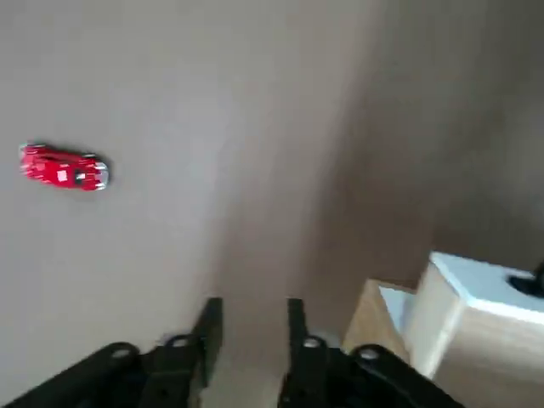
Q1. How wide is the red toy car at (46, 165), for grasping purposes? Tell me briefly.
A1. My estimate is 4 centimetres.

